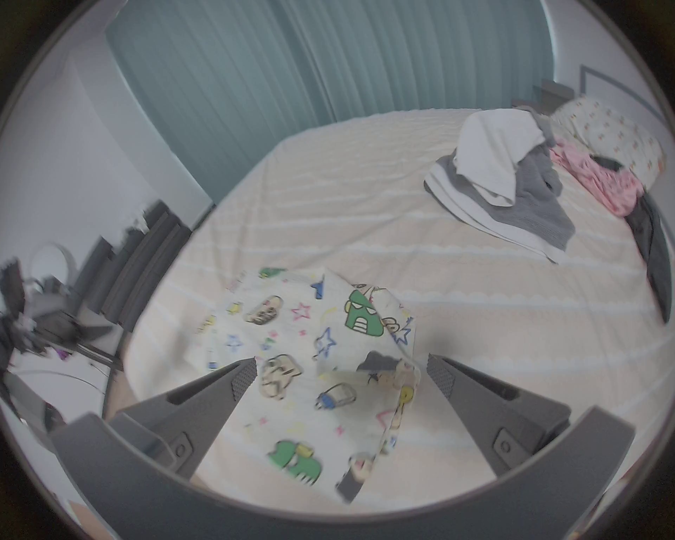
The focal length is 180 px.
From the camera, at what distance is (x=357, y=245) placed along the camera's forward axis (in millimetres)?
294

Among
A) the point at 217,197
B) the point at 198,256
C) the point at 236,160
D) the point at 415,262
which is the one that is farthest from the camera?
the point at 217,197

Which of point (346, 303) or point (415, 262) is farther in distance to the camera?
point (415, 262)

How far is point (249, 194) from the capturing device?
602 mm

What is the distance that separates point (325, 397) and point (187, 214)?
2.278 meters

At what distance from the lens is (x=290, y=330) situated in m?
0.200

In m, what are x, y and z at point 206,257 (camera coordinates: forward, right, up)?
(0.439, -0.361, 0.035)

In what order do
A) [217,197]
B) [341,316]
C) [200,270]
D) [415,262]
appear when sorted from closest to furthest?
1. [341,316]
2. [415,262]
3. [200,270]
4. [217,197]

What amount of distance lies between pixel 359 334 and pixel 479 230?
0.252 m

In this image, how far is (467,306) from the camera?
0.189 meters

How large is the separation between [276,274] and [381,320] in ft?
0.551

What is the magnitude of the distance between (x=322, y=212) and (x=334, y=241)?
0.100m

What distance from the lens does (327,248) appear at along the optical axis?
31.1 cm

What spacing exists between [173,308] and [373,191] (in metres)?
0.571

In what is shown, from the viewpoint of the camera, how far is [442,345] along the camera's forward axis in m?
0.176

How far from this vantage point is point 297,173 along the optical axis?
0.569 metres

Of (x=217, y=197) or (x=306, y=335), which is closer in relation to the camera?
(x=306, y=335)

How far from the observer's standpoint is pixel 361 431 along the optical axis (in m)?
0.119

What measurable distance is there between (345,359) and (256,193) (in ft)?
2.030

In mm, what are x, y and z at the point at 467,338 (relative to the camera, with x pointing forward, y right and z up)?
(170, 147, -76)

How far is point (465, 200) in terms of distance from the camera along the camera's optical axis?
0.824 ft

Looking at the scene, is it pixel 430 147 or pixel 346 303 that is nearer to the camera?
pixel 346 303

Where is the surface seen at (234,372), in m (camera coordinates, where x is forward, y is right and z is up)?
(0.069, -0.046, -0.046)
